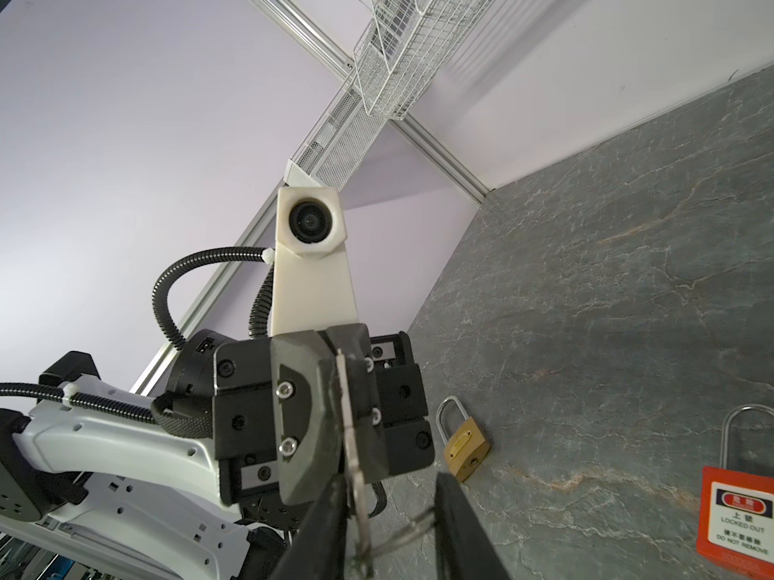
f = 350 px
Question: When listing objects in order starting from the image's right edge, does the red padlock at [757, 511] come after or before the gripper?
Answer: before

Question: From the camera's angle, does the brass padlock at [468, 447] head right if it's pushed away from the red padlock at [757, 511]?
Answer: no

